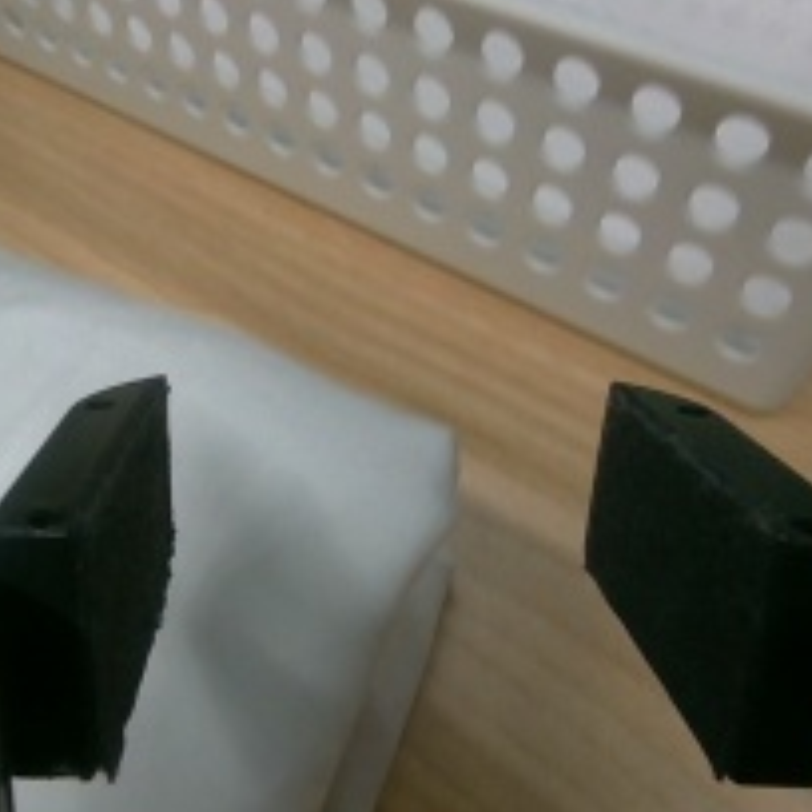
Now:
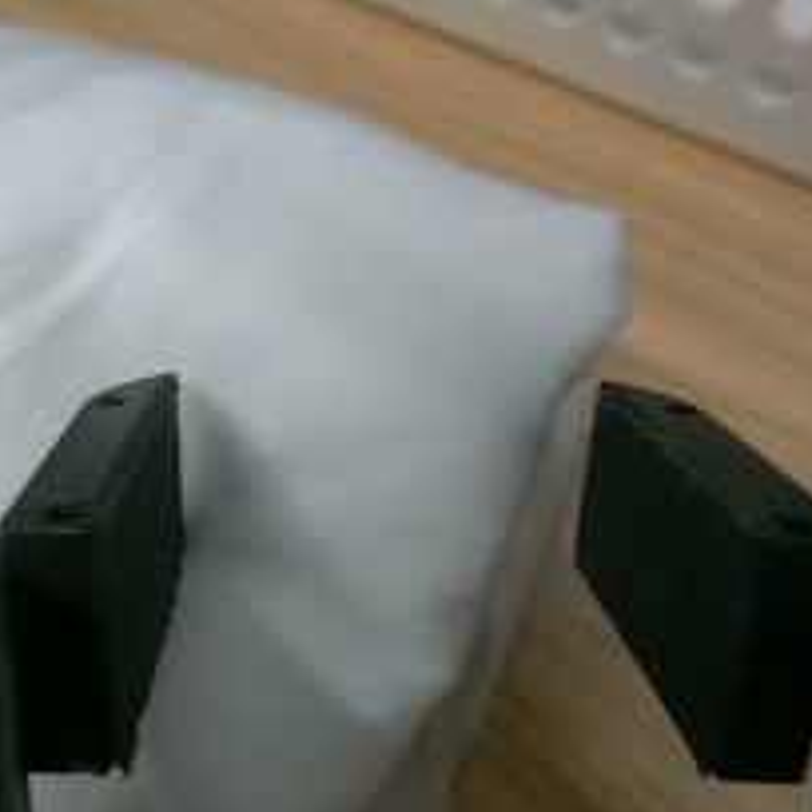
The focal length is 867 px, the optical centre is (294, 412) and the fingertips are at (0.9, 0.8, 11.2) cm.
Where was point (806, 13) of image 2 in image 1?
[620, 235]
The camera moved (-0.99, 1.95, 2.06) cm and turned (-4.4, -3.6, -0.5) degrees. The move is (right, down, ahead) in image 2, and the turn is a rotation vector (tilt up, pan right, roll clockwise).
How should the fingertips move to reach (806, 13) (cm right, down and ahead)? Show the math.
In image 1: (620, 235)
Lens distortion: small
Corrected for the turn = (620, 235) rotated by (4.4, 3.6, 0.5) degrees = (693, 162)
Disparity in y = 162 - 13 = 149 px
Pixels from centre = 162 - 412 = -250 px
Depth = (focal length * move down - pixels from centre * move ahead) / disparity = (867 * 1.95 - (-250) * 2.06) / 149 = (1690.65 - (-515)) / 149 = 2205.65 / 149 = 14.8 cm
Right of the camera = (x - centre x) * depth / focal length = (806 - 294) * 14.8 / 867 = 8.7 cm
Down from the camera = (y - centre y) * depth / focal length = (13 - 412) * 14.8 / 867 = -6.8 cm
From the fingertips = (right, down, depth) - fingertips = (8.7, -6.8, 14.8) - (0.9, 0.8, 11.2) = (7.8, -7.6, 3.6) cm
Is that point where the fingertips would close? no
